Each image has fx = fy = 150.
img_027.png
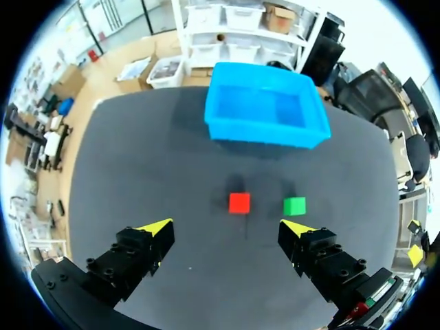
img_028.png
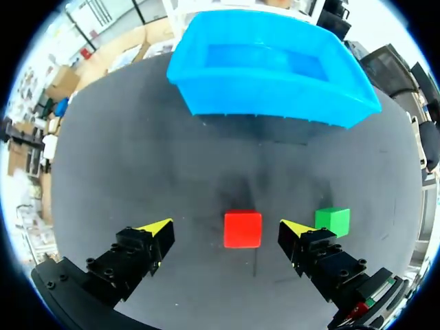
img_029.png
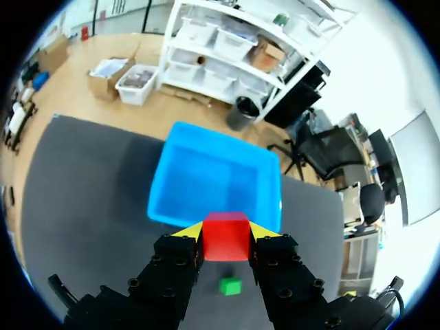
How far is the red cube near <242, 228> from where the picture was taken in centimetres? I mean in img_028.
10.7 cm

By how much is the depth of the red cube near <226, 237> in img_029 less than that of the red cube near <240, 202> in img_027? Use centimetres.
12.0 cm

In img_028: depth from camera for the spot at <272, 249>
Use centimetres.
13.0 cm

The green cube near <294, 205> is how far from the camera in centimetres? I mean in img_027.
21.9 cm

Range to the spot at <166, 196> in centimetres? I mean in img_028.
14.3 cm

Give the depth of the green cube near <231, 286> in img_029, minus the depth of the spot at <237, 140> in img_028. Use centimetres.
5.2 cm

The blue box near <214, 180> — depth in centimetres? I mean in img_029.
30.2 cm

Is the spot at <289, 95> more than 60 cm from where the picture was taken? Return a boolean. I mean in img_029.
true

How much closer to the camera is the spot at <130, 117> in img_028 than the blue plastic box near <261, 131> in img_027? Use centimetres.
7.1 cm

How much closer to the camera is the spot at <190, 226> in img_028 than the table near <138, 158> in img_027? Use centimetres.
12.6 cm

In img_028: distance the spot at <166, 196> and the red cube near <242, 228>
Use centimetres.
8.6 cm

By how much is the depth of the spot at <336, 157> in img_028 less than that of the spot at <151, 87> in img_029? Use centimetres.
93.7 cm

